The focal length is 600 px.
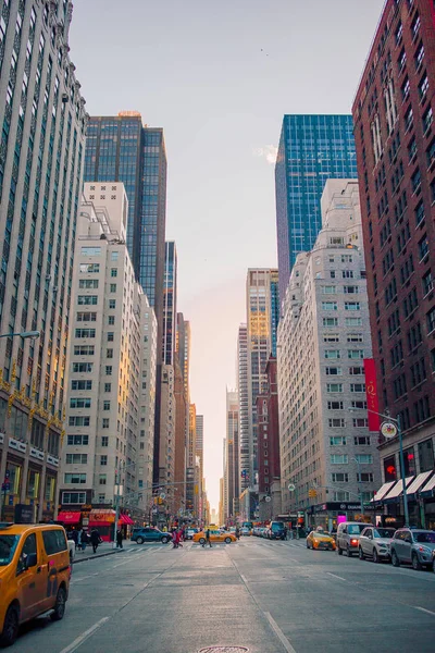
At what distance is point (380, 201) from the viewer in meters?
66.7

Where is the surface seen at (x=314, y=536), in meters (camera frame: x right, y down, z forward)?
(7.93, 17.06, 49.12)

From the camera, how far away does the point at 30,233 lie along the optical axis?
5641 centimetres

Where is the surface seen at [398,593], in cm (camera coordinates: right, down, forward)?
(509, 750, 1694)

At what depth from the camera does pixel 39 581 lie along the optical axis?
1172 centimetres

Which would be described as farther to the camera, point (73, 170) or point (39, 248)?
point (73, 170)

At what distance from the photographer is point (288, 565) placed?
2917cm

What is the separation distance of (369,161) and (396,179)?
11.2m

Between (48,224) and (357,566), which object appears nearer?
(357,566)

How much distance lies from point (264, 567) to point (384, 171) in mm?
49042

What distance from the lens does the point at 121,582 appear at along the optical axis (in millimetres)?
21969

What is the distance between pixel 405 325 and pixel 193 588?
42.6 m

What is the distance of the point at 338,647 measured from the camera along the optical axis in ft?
31.9

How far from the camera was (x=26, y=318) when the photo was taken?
54.6 m

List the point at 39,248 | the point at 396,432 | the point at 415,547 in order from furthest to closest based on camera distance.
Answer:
the point at 39,248 → the point at 396,432 → the point at 415,547

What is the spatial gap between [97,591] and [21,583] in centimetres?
935

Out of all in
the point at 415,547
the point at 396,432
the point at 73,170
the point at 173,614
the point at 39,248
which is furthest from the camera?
the point at 73,170

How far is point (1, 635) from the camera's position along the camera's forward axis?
9773 mm

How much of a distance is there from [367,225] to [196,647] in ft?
220

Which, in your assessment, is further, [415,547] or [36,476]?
[36,476]

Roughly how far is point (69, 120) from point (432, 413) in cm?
5182

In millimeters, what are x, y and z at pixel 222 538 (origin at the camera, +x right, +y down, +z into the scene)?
(550, 23791, 67812)

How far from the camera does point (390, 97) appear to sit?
205ft
